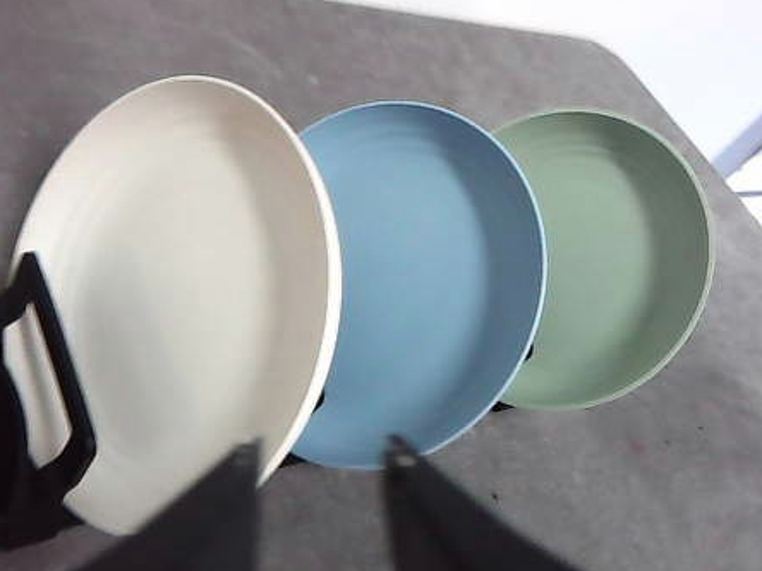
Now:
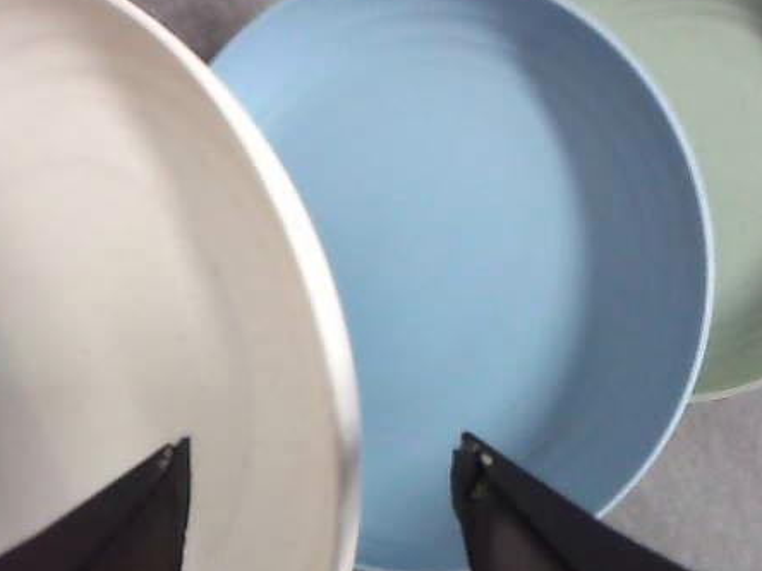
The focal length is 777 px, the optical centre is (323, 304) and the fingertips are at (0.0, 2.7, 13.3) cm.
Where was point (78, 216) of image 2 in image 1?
[194, 220]
